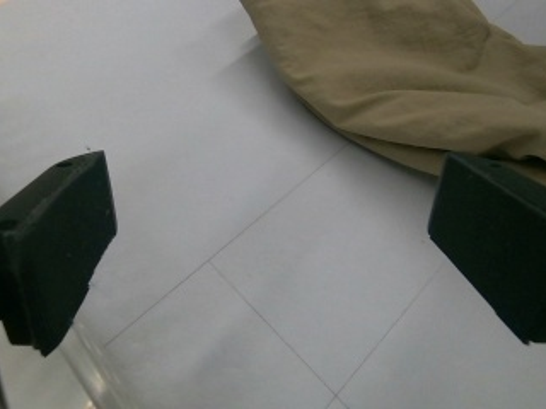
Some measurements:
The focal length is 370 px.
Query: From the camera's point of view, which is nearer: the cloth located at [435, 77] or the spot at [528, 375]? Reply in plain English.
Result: Weighing the cloth located at [435, 77] against the spot at [528, 375] for camera distance, the nearer is the spot at [528, 375].
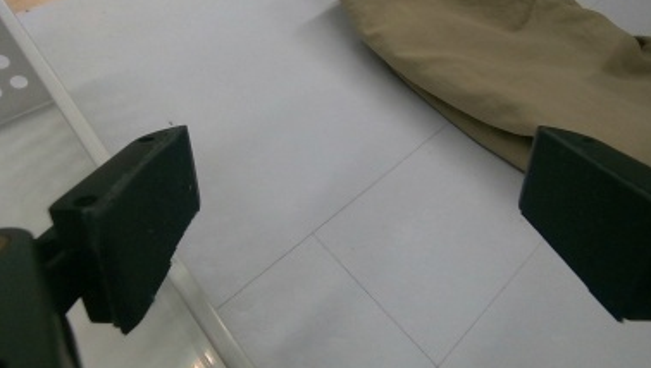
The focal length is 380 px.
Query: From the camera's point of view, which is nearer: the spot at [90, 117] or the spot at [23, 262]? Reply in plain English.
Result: Weighing the spot at [90, 117] against the spot at [23, 262] for camera distance, the nearer is the spot at [23, 262].
